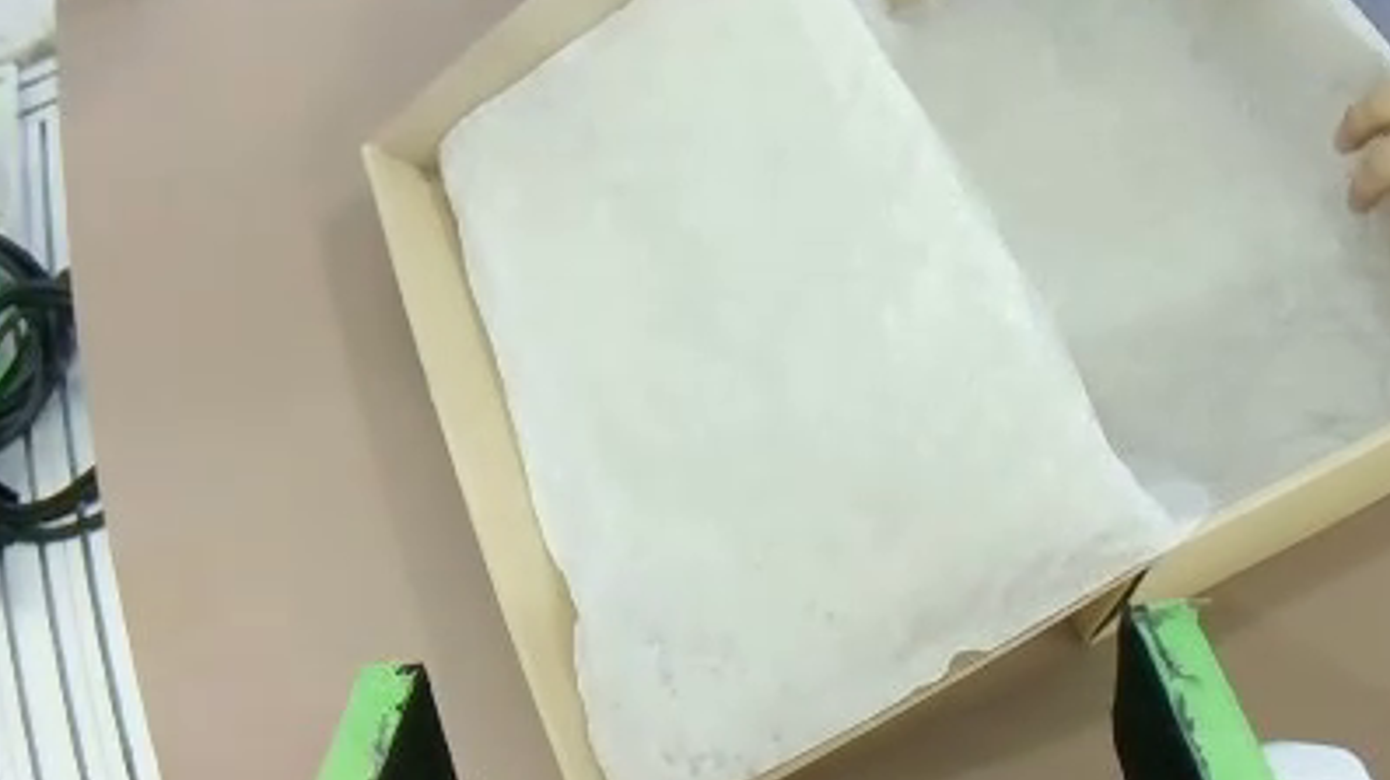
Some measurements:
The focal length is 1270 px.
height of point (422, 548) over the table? 0 mm
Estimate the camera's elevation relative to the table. 483 mm
